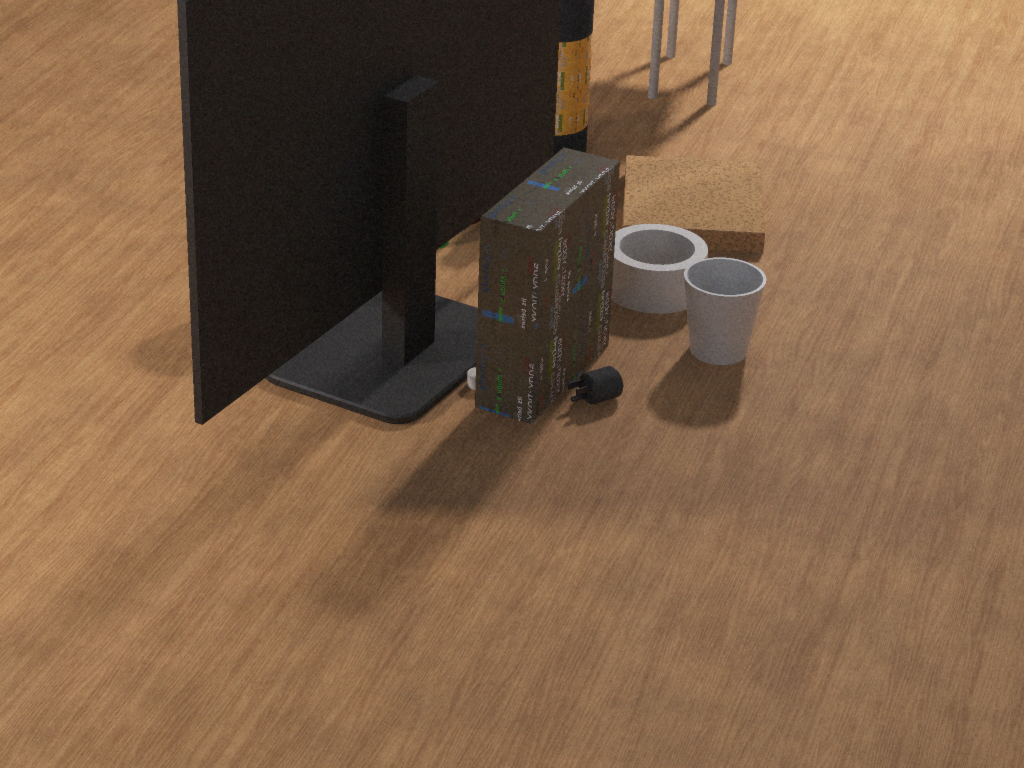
camera depth of the plug at (x=598, y=385): 216 cm.
point (x=1005, y=82) ↔ point (x=795, y=131) distance: 32 cm.
the box at (x=545, y=283) or point (x=795, y=131) farther away: Point (x=795, y=131).
Euclidean the plug at (x=598, y=385)–point (x=305, y=569): 37 cm.
the box at (x=545, y=283) to point (x=671, y=13) dist: 87 cm.
sensor-to-point (x=860, y=53) distance: 292 cm.
